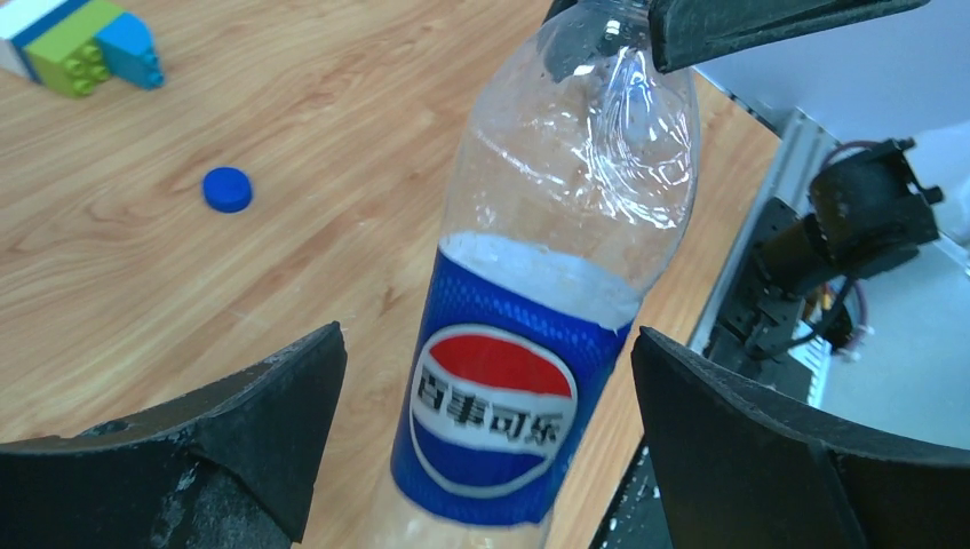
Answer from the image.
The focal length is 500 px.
Q1. Reading the objects left to right like words in a sentence, does the dark blue round screw cap at (227, 188) come before or after the bottle at (571, 197)?
A1. Before

Q2. Were the two exactly the same model, which would appear tinier in this gripper's view, the dark blue round screw cap at (227, 188) or the bottle at (571, 197)?
A2. The dark blue round screw cap

Q3. If the dark blue round screw cap at (227, 188) is ranked as more distant from the camera than the bottle at (571, 197), is that ranking correct or wrong?
A3. Correct

Q4. For someone standing across from the camera and looking straight back at it, is the bottle at (571, 197) to the left or right of the dark blue round screw cap at (227, 188)?
A4. Left

